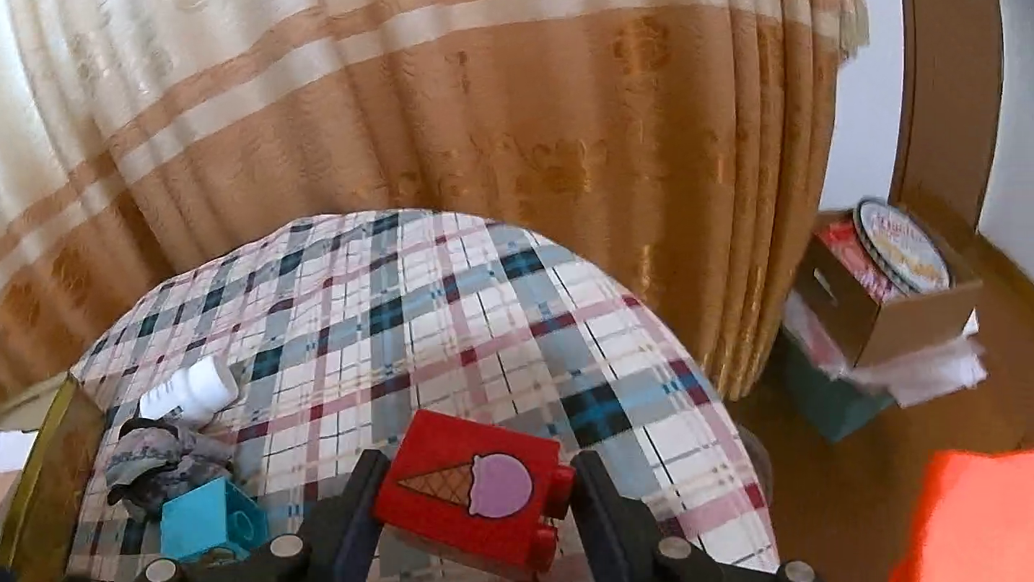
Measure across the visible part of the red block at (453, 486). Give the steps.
Physical span ≈ 4.3 cm
Edge pixels: (390, 468), (562, 517)
Span in pixels = √((562 − 390)² + (517 − 468)²) = 179 px
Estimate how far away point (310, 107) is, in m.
0.33
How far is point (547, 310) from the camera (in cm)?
21.3
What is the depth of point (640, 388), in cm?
16.6
